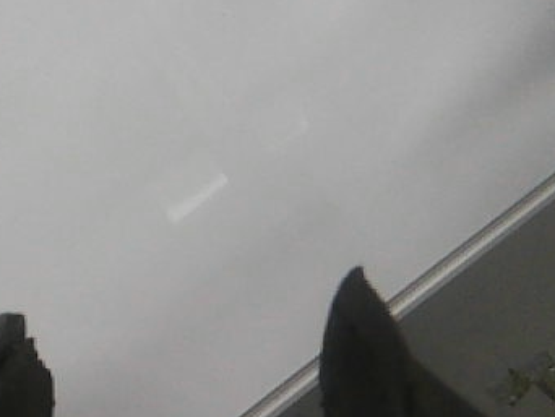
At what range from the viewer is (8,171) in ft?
1.059

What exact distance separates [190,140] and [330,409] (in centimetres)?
25.4

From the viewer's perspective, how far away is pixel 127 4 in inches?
12.57

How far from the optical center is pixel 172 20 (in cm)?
33.3

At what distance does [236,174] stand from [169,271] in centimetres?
5.8

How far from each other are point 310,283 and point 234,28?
0.498 feet

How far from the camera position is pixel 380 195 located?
0.436m

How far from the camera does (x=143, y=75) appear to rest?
337 millimetres

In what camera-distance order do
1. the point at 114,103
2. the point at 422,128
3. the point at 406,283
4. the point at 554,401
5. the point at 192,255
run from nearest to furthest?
the point at 114,103, the point at 192,255, the point at 422,128, the point at 406,283, the point at 554,401

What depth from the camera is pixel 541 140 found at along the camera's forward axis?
483 mm

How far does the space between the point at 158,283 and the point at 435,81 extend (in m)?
0.176

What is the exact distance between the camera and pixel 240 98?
36.7cm

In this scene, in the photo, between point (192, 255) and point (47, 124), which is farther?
point (192, 255)

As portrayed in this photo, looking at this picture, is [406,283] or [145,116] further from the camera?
[406,283]

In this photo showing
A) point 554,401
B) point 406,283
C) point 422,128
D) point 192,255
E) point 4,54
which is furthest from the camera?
point 554,401

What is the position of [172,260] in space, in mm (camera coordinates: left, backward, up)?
(51, -385, -25)

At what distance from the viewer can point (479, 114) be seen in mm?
448

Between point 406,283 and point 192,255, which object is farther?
point 406,283

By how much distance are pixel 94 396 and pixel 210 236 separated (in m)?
0.099

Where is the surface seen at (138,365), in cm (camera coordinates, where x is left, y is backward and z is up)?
(7.0, -39.9, -8.0)

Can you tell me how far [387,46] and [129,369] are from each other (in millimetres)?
205

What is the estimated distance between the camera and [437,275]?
1.572 feet

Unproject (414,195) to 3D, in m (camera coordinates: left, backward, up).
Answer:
(-0.074, -0.449, 0.007)
